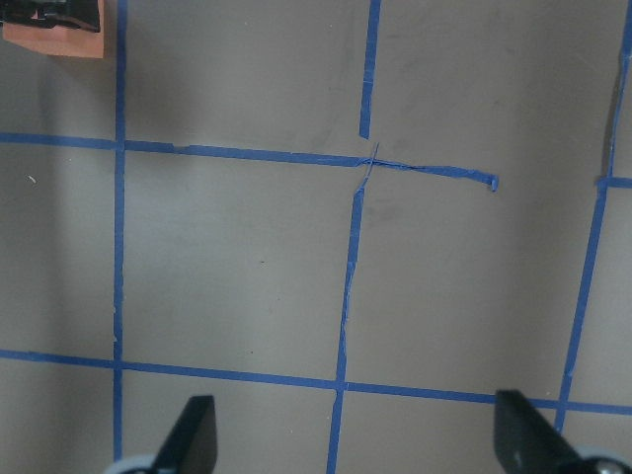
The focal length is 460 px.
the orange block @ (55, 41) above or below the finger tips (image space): above
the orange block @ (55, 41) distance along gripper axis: 25.6 centimetres
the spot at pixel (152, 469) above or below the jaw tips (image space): below
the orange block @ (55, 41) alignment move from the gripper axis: left: 24.2 centimetres, up: 20.3 centimetres
